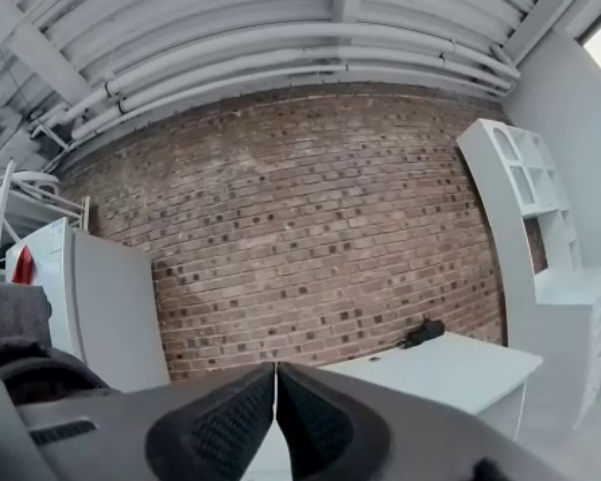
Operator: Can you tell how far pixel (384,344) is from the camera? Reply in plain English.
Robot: The z-distance from the camera to pixel (384,344) is 97.4 cm.
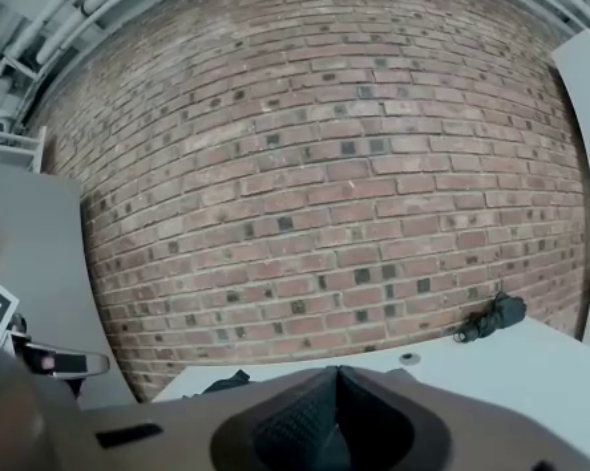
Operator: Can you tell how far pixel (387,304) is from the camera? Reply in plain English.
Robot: The z-distance from the camera to pixel (387,304) is 49.9 cm.
